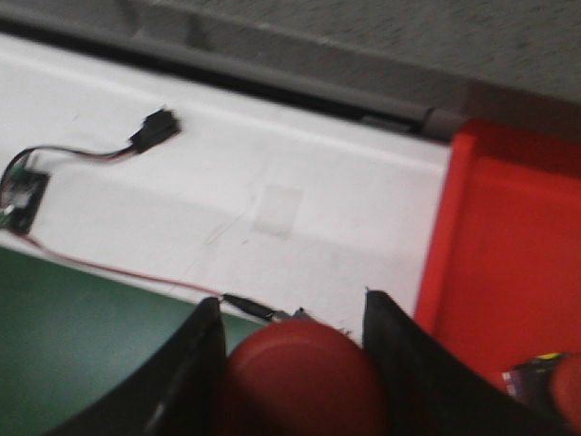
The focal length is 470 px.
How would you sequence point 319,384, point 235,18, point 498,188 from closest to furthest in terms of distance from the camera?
1. point 319,384
2. point 235,18
3. point 498,188

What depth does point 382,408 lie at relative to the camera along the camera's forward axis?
9.2 cm

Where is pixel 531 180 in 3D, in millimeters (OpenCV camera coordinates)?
(181, -28, 355)

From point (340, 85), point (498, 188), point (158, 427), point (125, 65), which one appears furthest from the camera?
point (125, 65)

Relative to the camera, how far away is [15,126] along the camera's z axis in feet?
1.28

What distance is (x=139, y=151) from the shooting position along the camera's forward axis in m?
0.38

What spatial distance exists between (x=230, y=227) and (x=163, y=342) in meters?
0.10

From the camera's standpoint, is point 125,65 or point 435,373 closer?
point 435,373

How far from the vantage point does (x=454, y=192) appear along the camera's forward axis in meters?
0.32

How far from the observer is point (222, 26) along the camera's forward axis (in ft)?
1.02

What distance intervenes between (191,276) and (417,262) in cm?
16.3

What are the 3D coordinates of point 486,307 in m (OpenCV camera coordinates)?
(0.134, 0.061, 0.324)

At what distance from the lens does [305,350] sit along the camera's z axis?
95mm

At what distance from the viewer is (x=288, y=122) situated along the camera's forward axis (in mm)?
382

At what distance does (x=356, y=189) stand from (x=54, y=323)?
0.746 feet

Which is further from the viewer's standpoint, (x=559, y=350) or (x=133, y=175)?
(x=133, y=175)

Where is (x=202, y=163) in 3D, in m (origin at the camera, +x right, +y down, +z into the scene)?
(-0.071, -0.044, 0.373)

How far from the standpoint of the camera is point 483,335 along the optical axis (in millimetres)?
317

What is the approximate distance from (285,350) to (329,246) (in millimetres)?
252

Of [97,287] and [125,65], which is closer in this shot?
[97,287]

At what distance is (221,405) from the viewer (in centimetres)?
9.3

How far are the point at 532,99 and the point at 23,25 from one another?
42.4 cm
